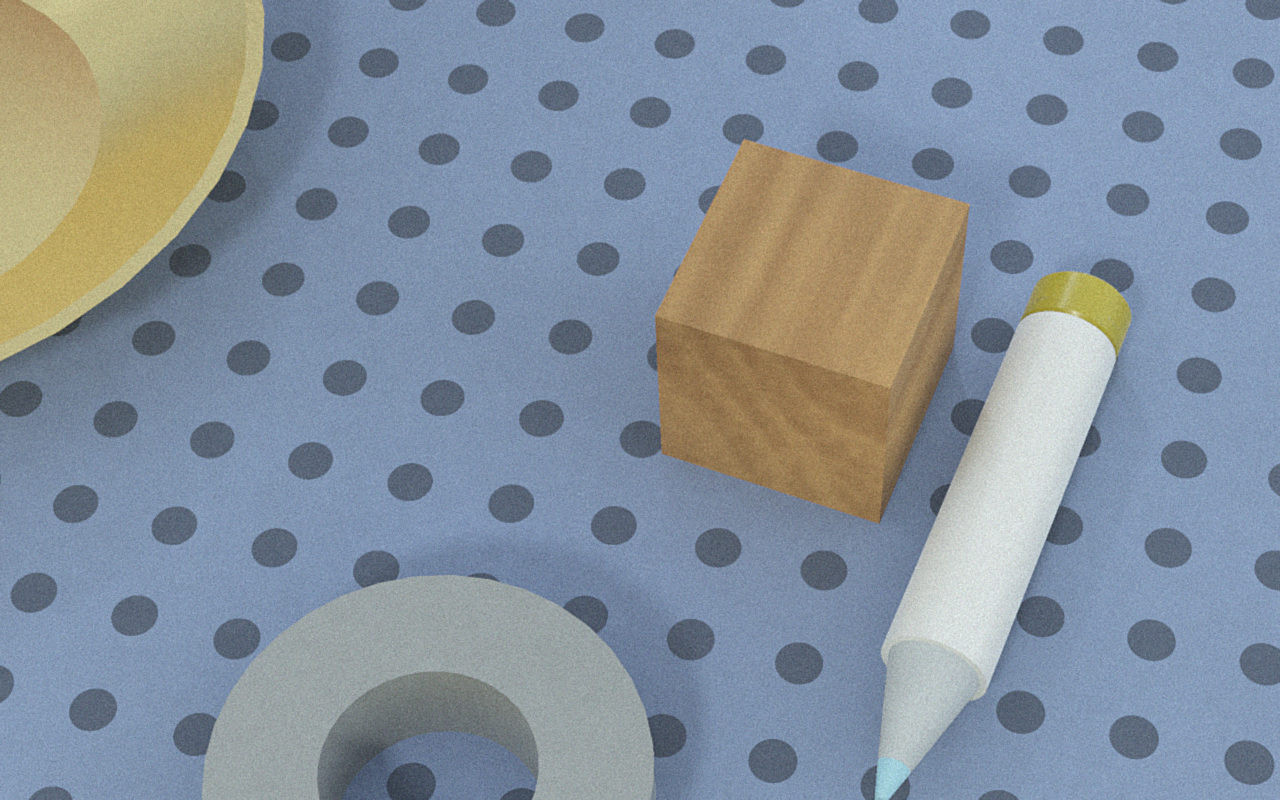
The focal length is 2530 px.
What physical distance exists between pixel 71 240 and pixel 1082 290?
172 millimetres

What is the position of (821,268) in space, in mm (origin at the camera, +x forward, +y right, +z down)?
(389, 28, -20)

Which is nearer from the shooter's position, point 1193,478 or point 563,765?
point 563,765

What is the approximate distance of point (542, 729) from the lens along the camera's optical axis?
0.37m

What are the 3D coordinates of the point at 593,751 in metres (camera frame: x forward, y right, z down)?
(0.364, -0.007, 0.051)

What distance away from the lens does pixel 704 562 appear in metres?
0.40

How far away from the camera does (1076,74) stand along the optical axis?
46.1 centimetres

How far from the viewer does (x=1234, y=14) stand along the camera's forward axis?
0.47 meters

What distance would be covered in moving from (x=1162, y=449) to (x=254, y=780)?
157 millimetres

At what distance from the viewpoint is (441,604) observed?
379mm

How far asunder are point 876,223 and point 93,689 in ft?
0.47

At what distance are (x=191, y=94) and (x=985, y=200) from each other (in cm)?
14.1

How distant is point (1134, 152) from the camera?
1.476 ft

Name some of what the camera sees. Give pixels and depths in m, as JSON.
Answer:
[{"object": "marker", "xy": [996, 515], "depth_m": 0.387}]

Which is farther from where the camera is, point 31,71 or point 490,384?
point 31,71

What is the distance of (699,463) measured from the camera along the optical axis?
0.41m

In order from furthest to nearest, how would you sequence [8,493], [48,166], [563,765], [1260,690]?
[48,166], [8,493], [1260,690], [563,765]

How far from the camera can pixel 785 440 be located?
1.307ft
